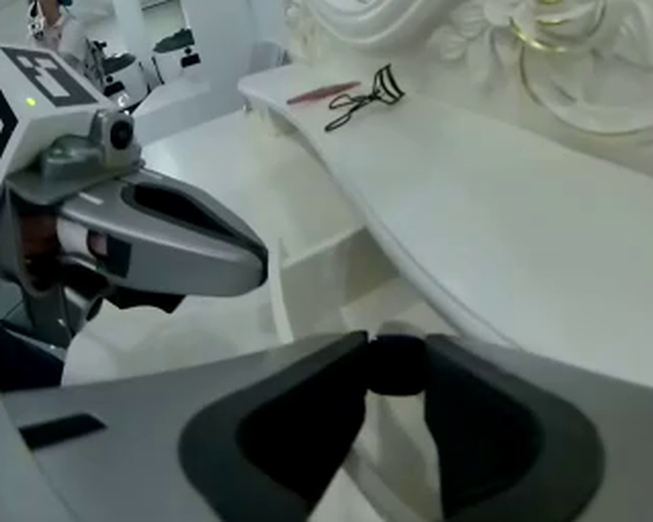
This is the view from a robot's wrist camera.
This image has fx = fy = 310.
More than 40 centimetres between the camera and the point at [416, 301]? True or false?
false

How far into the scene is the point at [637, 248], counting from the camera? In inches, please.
3.5 inches.

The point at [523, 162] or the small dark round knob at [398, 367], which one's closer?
That would be the small dark round knob at [398, 367].

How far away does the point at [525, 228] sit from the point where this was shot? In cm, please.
About 11.6 centimetres from the camera.

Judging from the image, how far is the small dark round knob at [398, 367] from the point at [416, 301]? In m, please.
About 0.093 metres.

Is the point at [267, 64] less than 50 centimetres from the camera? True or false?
false

